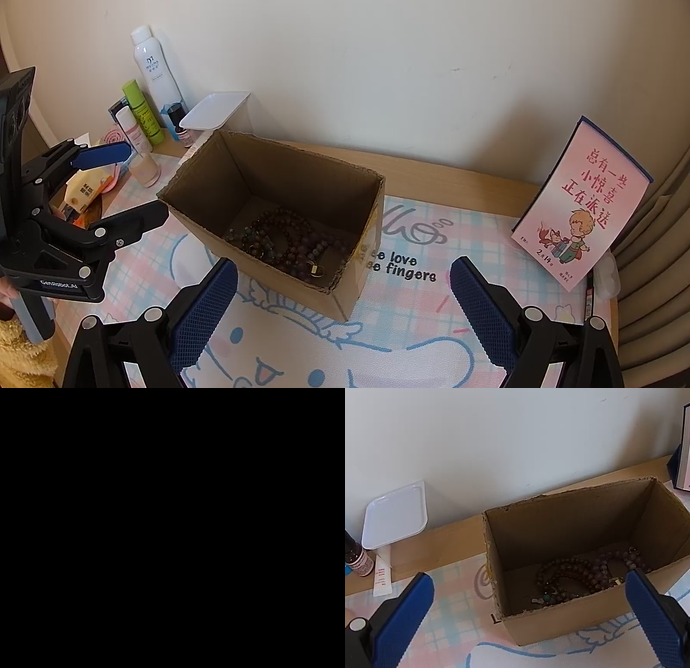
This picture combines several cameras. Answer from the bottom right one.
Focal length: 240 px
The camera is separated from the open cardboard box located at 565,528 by 24 centimetres.
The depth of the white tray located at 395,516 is 27 centimetres.
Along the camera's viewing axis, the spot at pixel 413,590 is 9 centimetres out.
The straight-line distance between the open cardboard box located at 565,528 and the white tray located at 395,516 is 21 centimetres.
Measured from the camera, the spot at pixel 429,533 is 35 centimetres away.
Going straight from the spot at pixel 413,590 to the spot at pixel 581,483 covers 36 centimetres.
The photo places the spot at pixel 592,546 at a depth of 28 centimetres.
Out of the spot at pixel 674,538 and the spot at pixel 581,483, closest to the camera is the spot at pixel 674,538.
